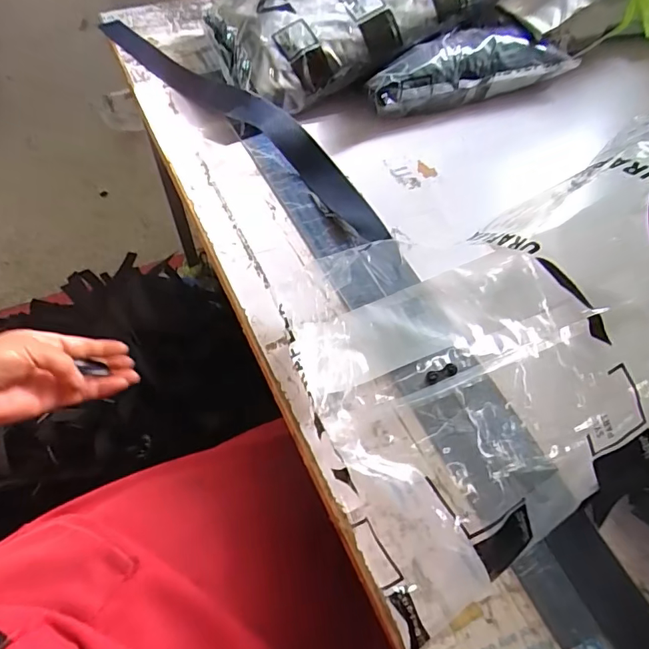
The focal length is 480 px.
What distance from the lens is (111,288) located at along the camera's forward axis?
2.939 feet

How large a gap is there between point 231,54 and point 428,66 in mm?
243

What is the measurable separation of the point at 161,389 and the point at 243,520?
0.422 metres

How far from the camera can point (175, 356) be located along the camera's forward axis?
0.815 meters

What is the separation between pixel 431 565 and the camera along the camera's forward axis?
323 mm

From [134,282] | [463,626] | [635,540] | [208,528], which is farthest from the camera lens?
[134,282]

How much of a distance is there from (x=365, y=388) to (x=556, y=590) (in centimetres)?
18.6

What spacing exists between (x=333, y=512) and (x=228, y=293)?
21.7cm

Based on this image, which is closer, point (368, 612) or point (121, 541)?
point (121, 541)

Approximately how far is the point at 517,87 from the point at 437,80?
0.419 feet

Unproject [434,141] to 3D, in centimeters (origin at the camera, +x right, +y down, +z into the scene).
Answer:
(13.3, -22.2, 58.6)

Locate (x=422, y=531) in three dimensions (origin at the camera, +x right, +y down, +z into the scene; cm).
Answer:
(6.8, 14.4, 33.5)

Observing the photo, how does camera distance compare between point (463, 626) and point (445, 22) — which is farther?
point (445, 22)

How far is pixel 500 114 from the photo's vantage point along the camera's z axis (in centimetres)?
62.0

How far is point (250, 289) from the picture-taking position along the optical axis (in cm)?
45.3

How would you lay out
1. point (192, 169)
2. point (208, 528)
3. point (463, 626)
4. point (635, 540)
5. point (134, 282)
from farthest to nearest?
point (134, 282) > point (192, 169) > point (208, 528) > point (635, 540) > point (463, 626)

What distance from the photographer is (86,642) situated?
292 mm

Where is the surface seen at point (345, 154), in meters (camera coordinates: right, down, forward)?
(0.025, -0.205, 0.580)

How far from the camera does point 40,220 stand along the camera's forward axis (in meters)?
1.394

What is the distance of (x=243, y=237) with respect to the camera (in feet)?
1.596

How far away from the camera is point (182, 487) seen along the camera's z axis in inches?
15.94

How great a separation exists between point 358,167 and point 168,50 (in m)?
0.366

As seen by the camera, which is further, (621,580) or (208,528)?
(208,528)
